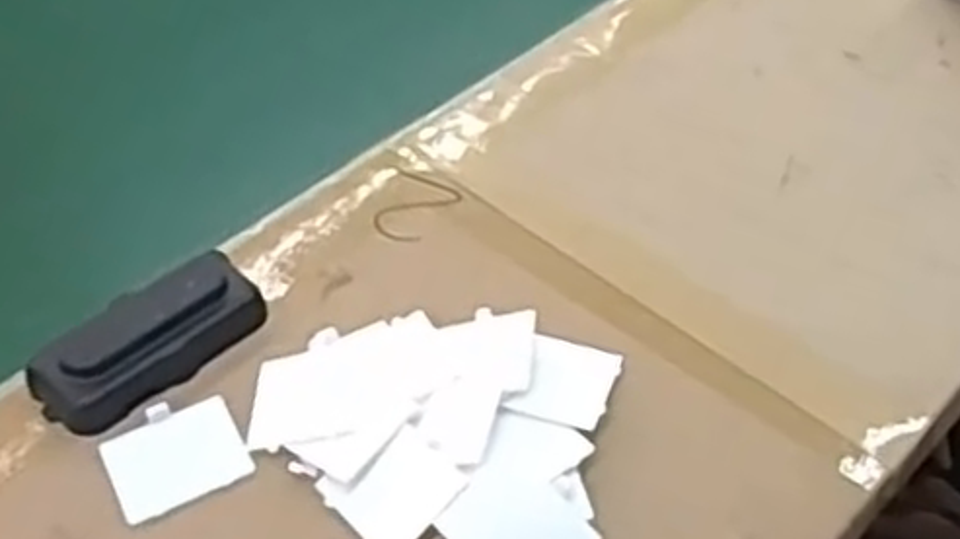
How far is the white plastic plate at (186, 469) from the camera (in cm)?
56.2
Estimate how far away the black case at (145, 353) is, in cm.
60.0
